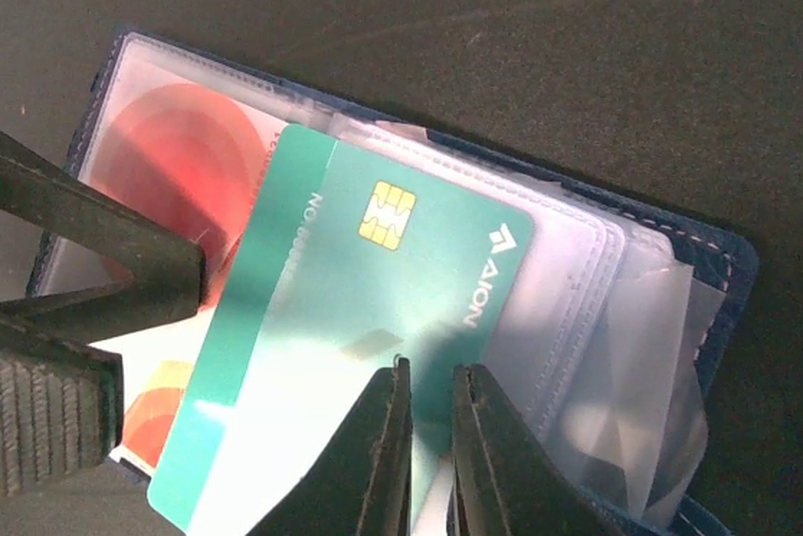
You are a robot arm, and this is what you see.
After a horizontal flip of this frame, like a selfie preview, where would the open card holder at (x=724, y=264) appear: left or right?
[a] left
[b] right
[a] left
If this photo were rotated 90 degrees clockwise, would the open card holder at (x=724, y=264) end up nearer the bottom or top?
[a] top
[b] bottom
[b] bottom
